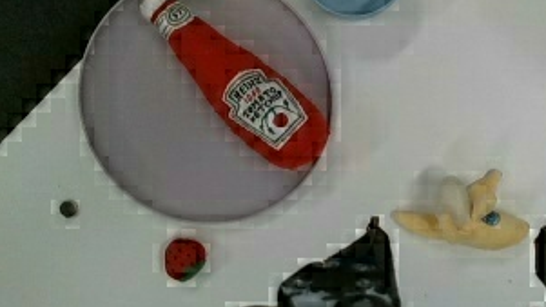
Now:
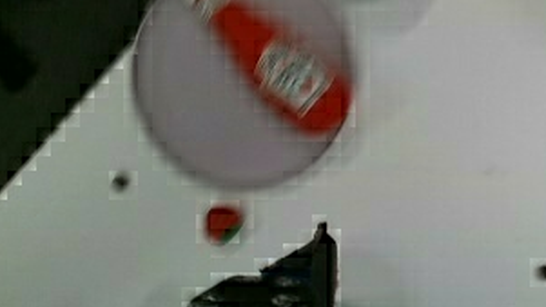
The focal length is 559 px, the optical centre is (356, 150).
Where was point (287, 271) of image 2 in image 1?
on the gripper
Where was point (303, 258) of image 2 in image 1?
on the gripper
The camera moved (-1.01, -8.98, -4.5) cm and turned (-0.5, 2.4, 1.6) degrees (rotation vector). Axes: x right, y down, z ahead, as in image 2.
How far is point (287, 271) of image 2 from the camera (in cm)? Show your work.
Same point in image 1: it moves with the camera, so can't triangulate
Depth ≈ 12.9 cm
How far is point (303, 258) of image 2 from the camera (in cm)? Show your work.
Same point in image 1: it moves with the camera, so can't triangulate
Depth ≈ 13.5 cm
